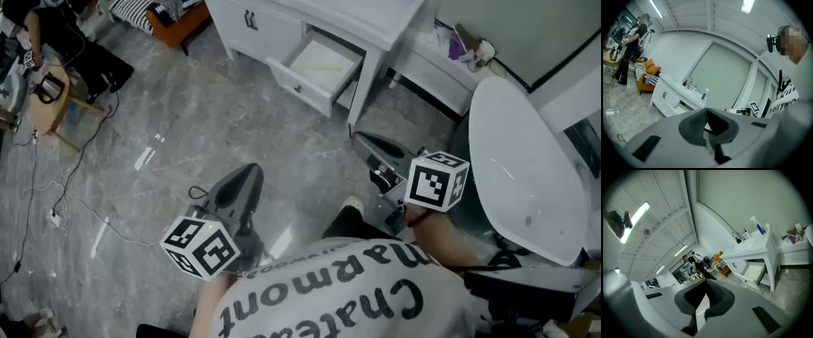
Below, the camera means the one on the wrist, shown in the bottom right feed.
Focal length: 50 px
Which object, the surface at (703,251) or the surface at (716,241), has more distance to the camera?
surface at (703,251)
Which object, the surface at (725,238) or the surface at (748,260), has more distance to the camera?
surface at (725,238)
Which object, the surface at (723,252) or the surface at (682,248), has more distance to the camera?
surface at (682,248)
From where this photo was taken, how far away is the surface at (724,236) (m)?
1.3
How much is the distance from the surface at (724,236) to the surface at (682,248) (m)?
2.9
